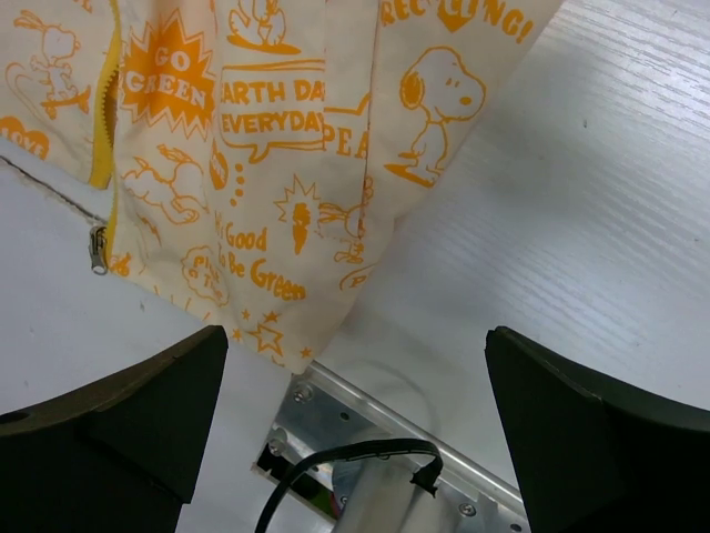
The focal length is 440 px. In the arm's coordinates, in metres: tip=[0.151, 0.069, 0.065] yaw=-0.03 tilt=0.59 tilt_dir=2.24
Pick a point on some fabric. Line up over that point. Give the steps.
Fabric: pixel (56, 43)
Where the gripper would land: (420, 254)
Error right in the image ≈ -0.222 m
Error up in the image ≈ 0.100 m
Image right, in the arm's axes = (cos(yaw), sin(yaw)) = (cos(-0.03), sin(-0.03)) = (1.000, -0.030)
Image up, in the arm's axes = (-sin(yaw), cos(yaw)) = (0.030, 1.000)
Move = error right × image right + error up × image up = -0.222 × (1.000, -0.030) + 0.100 × (0.030, 1.000) = (-0.219, 0.107) m
Target = tip + move = (0.151, 0.069) + (-0.219, 0.107) = (-0.068, 0.176) m
Length of the move = √((-0.219)² + 0.107²) = 0.244 m
Lined up before the move (within 0.02 m)? 0.244 ≥ 0.02, so no
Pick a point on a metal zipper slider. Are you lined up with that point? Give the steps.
Metal zipper slider: pixel (97, 238)
Where the gripper would land: (420, 254)
Error right in the image ≈ -0.217 m
Error up in the image ≈ -0.016 m (measured parallel to the ground, though from here the point appears above the landing spot)
Image right, in the arm's axes = (cos(yaw), sin(yaw)) = (cos(-0.03), sin(-0.03)) = (1.000, -0.030)
Image up, in the arm's axes = (-sin(yaw), cos(yaw)) = (0.030, 1.000)
Move = error right × image right + error up × image up = -0.217 × (1.000, -0.030) + (-0.016) × (0.030, 1.000) = (-0.217, -0.009) m
Target = tip + move = (0.151, 0.069) + (-0.217, -0.009) = (-0.066, 0.060) m
Length of the move = √((-0.217)² + (-0.009)²) = 0.217 m
Lined up (within 0.02 m)? 0.217 ≥ 0.02, so no
